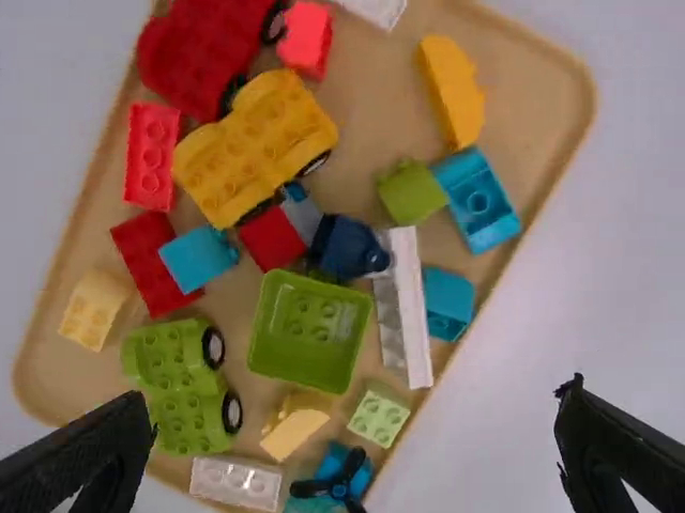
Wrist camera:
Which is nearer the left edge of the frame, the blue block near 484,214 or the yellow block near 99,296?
the yellow block
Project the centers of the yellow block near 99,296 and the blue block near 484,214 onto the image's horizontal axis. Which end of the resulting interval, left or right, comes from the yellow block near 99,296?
left
